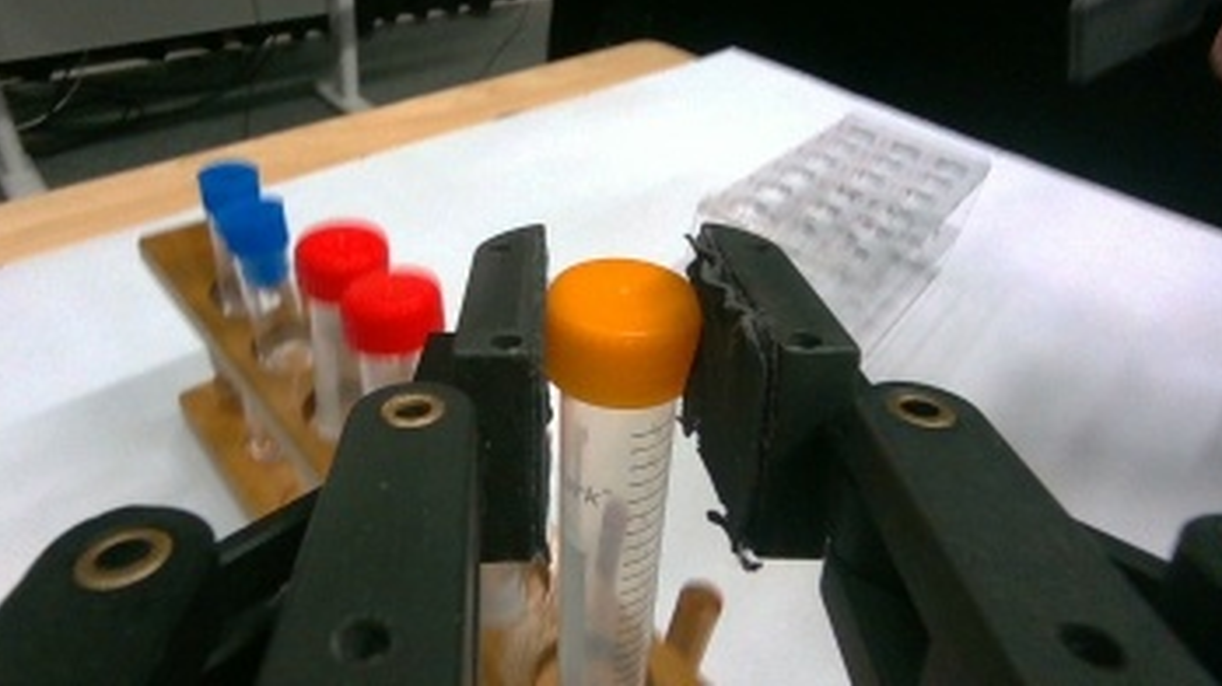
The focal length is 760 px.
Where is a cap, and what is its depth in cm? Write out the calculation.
Location: (393, 299)
Edge pixels: (341, 311), (442, 311)
Size in the image = 442 - 341 = 101 px
True size ~ 2.0 cm
Distance = focal length * true size / size in the image = 760 * 2.0 / 101 = 15.0 cm
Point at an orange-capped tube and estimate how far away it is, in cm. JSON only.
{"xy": [618, 302], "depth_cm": 8.7}
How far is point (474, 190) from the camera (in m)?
0.46
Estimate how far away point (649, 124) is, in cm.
56.2
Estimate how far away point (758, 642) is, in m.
0.24
